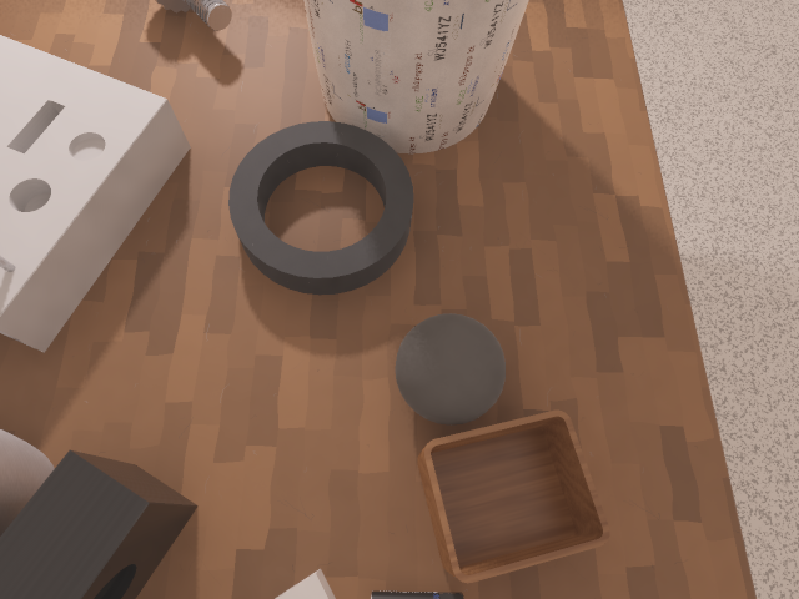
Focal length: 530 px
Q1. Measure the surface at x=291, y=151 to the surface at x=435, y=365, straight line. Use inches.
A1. 7

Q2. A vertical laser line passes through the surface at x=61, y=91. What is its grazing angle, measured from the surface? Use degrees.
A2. 90

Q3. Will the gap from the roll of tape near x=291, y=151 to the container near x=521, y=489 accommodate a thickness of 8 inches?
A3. No.

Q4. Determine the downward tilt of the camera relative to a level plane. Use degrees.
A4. 68

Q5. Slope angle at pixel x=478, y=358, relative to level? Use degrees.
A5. 21

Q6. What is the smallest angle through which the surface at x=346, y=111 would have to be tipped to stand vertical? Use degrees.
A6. 4

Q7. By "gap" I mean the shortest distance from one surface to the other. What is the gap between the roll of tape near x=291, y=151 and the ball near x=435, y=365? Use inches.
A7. 2

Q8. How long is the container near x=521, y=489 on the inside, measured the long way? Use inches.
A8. 3

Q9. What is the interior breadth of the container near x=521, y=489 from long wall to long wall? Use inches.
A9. 2

